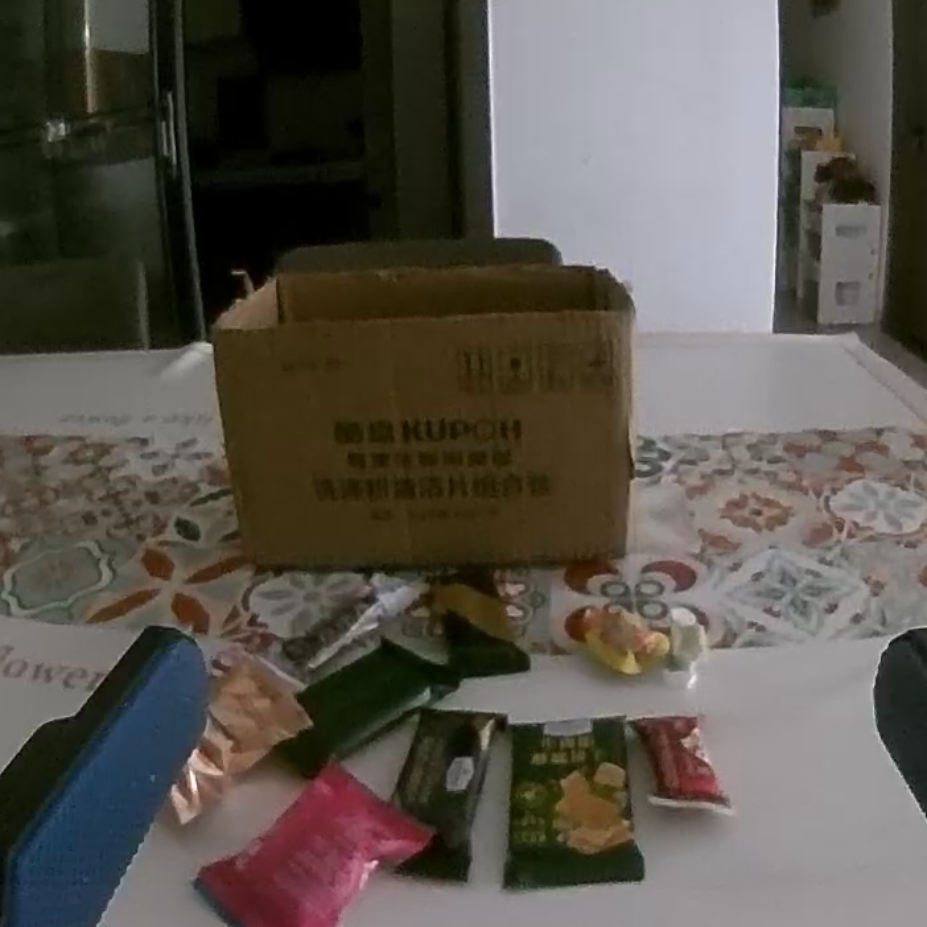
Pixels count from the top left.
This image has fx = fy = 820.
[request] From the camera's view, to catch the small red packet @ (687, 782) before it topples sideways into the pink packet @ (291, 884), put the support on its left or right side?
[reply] left
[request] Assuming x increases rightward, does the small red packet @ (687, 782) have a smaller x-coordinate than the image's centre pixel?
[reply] no
